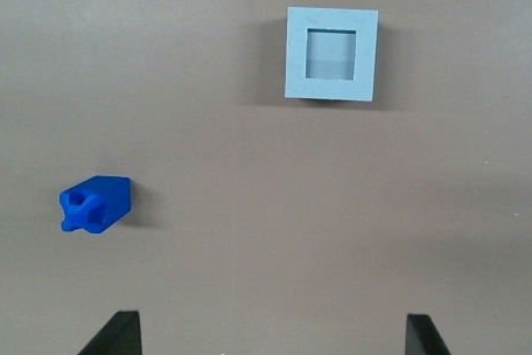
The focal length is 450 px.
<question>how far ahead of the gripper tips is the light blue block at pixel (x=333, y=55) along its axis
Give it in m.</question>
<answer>0.328 m</answer>
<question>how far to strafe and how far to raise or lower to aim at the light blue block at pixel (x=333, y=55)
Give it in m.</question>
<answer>0.032 m right, 0.119 m up</answer>
